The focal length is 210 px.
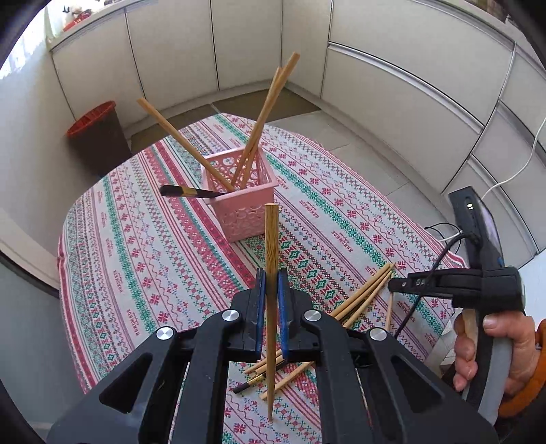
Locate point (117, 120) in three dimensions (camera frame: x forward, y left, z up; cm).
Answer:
(64.0, 67.3, 44.3)

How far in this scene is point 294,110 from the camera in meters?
1.00

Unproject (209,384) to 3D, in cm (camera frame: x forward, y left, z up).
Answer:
(4.2, 1.7, -4.3)

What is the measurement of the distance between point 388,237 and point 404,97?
59.5 cm

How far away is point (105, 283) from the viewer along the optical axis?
244mm

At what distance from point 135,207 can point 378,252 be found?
1.350ft

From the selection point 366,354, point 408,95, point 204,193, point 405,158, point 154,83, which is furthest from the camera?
point 154,83

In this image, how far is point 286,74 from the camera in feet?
0.58

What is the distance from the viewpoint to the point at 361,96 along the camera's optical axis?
708 millimetres

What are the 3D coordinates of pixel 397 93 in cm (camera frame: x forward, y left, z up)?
(55.3, -44.8, 46.5)

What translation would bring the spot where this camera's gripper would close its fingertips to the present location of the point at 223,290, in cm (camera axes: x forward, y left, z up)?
(12.2, 6.3, -5.1)

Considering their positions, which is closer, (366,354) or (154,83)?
(366,354)

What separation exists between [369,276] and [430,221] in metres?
0.59

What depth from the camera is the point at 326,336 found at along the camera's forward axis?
6.4cm

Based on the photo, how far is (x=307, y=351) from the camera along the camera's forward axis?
61 millimetres

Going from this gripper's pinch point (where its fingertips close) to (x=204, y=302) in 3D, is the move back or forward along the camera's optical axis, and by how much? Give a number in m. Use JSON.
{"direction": "forward", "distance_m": 0.113}

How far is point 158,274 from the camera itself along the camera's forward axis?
10.22 inches

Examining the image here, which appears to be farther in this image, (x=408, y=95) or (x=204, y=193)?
(x=408, y=95)

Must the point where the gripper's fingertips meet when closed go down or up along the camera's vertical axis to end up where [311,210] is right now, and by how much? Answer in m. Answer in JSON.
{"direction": "up", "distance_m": 0.055}

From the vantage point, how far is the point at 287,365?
0.667 feet

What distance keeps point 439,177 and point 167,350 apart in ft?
2.74

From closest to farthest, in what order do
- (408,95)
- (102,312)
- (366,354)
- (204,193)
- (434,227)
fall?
1. (366,354)
2. (204,193)
3. (102,312)
4. (408,95)
5. (434,227)

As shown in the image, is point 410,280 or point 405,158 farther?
point 405,158

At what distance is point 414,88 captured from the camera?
1.569ft

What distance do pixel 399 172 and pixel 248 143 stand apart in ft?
2.58

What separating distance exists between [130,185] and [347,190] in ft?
1.35

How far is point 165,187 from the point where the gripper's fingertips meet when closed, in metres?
0.10
